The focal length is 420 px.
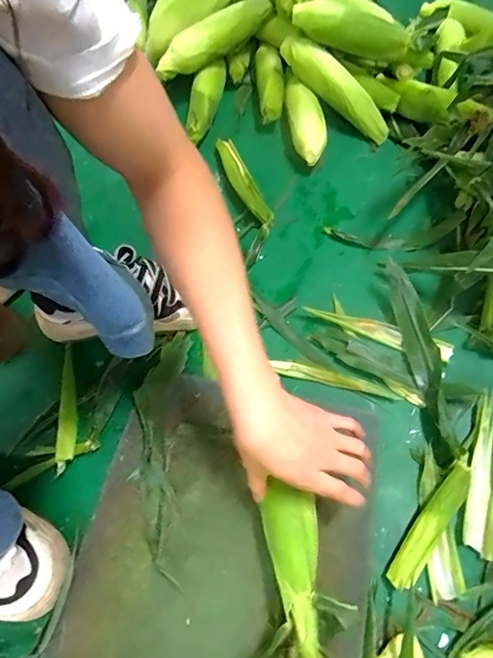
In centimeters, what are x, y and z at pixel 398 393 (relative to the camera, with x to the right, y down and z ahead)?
(20.0, 8.5, 53.8)

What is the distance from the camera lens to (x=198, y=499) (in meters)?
0.483

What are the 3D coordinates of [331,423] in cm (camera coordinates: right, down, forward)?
(8.4, 9.3, 40.6)

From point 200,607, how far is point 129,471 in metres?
0.165

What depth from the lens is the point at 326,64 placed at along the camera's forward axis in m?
0.713

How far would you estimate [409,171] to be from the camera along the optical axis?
2.320ft

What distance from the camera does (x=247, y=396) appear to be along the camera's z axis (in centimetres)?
37.0

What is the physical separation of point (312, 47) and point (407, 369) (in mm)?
552

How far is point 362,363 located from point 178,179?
1.135ft

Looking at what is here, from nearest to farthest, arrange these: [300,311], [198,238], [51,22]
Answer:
[51,22] < [198,238] < [300,311]

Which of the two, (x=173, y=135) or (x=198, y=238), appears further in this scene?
(x=198, y=238)

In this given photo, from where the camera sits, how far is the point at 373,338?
1.895 feet

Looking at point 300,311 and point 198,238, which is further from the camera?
point 300,311

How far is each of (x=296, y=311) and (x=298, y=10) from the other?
19.56 inches

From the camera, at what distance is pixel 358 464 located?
394mm

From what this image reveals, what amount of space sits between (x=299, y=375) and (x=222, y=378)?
20.5cm

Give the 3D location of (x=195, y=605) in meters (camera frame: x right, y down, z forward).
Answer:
(-0.054, 0.290, 0.429)

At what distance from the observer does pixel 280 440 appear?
372mm

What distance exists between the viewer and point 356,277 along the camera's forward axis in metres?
0.638

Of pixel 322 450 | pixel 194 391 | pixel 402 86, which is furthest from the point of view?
pixel 402 86

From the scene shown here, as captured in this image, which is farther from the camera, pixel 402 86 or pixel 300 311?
pixel 402 86

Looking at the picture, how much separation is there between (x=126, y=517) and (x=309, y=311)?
0.350 m

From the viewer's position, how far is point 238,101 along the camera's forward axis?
81.5 cm
